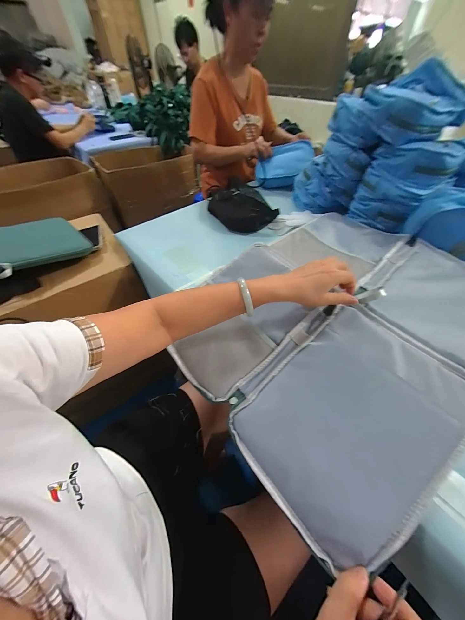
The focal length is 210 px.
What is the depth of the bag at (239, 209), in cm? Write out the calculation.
Edges: (214, 188), (260, 230)
Actual span ≈ 21.0 cm
Span in pixels = √((260 − 214)² + (230 − 188)²) = 62 px
Distance from the camera = focal length × actual span / span in pixels = 210 × 21.0 / 62 = 71.1 cm
